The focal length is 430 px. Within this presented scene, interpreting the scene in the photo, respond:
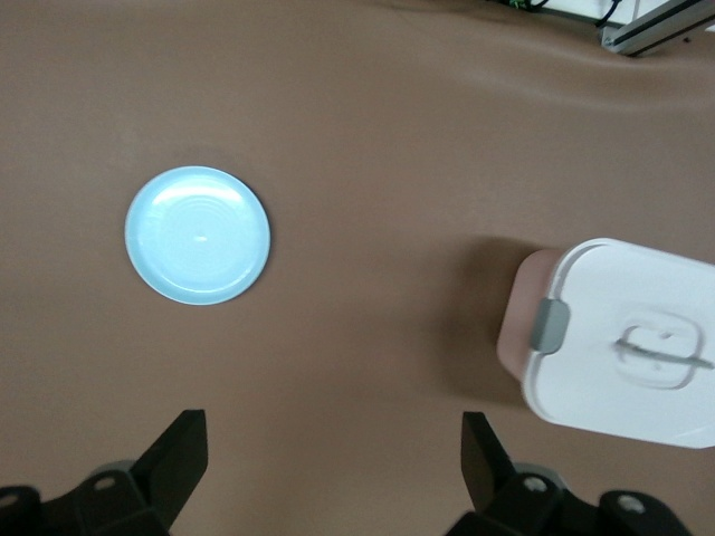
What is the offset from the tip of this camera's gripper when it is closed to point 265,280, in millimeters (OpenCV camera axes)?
(-126, -51, 452)

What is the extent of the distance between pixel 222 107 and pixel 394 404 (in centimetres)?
49.6

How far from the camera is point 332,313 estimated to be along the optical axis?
0.64 metres

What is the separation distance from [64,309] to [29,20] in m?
0.37

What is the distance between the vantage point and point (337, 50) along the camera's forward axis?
590mm

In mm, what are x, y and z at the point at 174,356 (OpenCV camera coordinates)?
(-264, 119, 612)

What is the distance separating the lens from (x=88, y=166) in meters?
0.56

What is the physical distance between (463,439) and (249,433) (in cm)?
56.2

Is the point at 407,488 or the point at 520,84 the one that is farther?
the point at 407,488

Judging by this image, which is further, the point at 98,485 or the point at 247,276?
the point at 247,276

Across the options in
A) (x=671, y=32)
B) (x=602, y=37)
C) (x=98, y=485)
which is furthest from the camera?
(x=602, y=37)

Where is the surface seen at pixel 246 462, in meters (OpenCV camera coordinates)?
(-0.172, 0.286, 0.647)

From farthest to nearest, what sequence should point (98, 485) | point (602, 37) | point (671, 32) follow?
point (602, 37) → point (671, 32) → point (98, 485)

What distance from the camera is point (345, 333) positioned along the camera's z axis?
64.3cm

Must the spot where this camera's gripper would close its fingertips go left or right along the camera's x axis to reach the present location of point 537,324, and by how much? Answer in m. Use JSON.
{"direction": "right", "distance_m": 0.224}

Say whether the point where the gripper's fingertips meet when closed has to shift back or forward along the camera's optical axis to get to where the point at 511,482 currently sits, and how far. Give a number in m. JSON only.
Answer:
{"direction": "back", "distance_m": 0.056}

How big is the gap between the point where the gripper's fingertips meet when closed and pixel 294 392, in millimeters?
501

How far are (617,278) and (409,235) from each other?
0.27 m

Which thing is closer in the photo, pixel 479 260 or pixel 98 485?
pixel 98 485

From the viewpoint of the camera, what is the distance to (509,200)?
2.140 feet

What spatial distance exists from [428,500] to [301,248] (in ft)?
1.50

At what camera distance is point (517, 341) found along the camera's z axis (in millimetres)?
597

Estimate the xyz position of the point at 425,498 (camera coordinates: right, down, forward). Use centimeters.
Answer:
(10.4, 36.6, 69.8)

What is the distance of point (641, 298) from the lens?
0.53 metres

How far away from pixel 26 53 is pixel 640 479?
1.13 m

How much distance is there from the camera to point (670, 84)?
2.179ft

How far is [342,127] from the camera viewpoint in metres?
0.60
